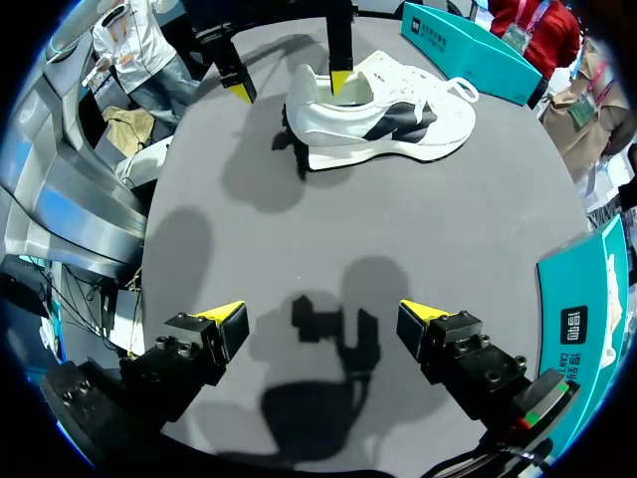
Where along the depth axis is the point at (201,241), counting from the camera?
About 243 millimetres
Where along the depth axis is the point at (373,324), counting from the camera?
About 200 millimetres
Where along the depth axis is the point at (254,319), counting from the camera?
About 208 millimetres
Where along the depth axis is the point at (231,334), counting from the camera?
About 85 millimetres
